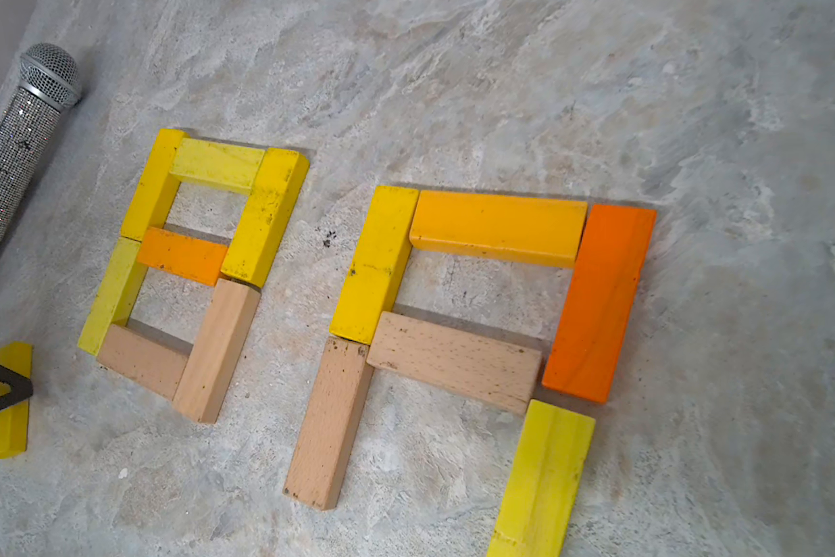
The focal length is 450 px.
What's the z-distance of the yellow block at (538,499) from the camera in centimetres? A rough figure will do.
=> 21
Looking at this picture, how long is the yellow bar at (493,226) in centimetres? A rough figure will do.
=> 9
Tell me the distance from the camera to the yellow bar at (493,226). (Unit: centimetres) A rough figure will do.
=> 25
